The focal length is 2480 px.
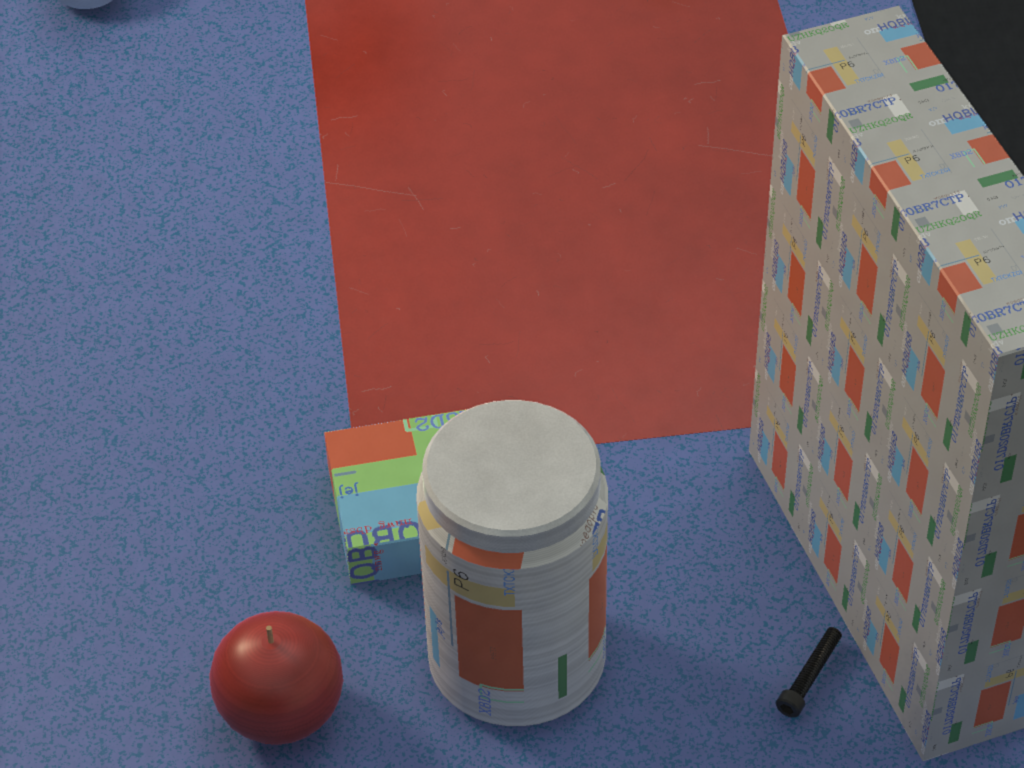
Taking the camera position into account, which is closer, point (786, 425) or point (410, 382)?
point (786, 425)

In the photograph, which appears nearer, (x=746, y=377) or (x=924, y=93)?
(x=924, y=93)

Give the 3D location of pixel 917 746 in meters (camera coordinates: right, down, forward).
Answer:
(0.184, 0.165, 1.129)

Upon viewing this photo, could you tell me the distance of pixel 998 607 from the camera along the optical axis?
3.459 feet

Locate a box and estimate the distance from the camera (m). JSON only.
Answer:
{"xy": [899, 370], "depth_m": 1.026}

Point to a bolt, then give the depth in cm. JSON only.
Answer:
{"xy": [808, 675], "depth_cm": 115.0}

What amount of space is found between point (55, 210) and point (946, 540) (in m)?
0.58

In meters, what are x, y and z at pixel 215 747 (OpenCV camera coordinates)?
(-0.136, 0.167, 1.141)

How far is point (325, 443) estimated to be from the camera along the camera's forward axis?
1235 millimetres

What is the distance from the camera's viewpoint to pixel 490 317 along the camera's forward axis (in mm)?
1319

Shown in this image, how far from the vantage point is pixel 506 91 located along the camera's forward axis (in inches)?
56.69

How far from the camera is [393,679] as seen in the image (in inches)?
45.84

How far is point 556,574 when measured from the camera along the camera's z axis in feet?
3.48

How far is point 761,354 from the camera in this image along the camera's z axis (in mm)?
1193

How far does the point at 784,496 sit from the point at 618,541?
84 mm

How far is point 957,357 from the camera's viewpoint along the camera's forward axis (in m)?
0.96

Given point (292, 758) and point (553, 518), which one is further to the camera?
point (292, 758)

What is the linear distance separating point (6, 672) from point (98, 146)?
36.5 centimetres

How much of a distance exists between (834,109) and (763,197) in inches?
14.10
